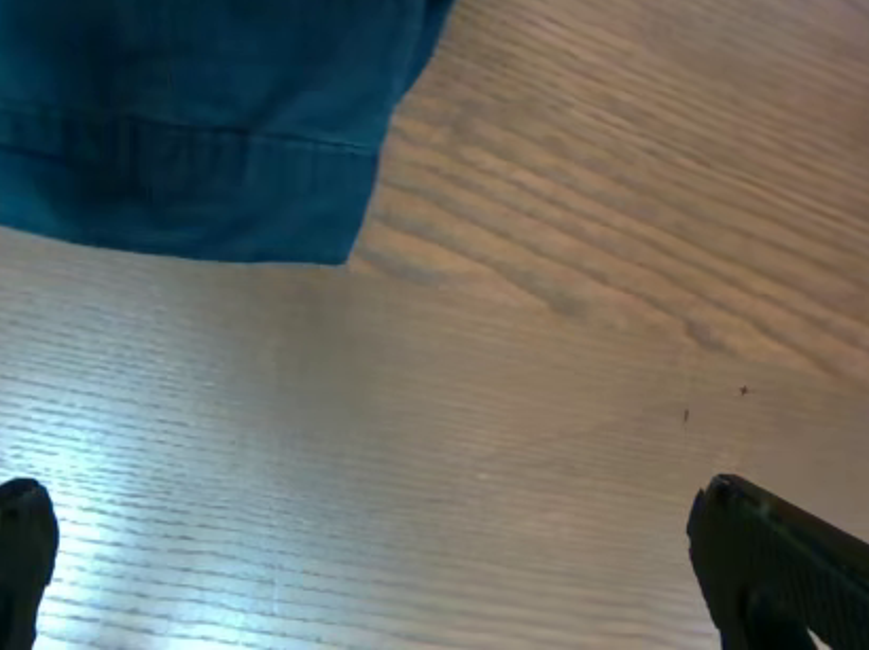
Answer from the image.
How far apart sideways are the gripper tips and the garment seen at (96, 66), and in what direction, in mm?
Left 76 millimeters

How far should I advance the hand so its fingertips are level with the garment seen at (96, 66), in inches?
Around 4.8 inches

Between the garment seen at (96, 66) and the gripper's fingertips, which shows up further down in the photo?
The gripper's fingertips

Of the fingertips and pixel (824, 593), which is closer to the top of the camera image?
The fingertips

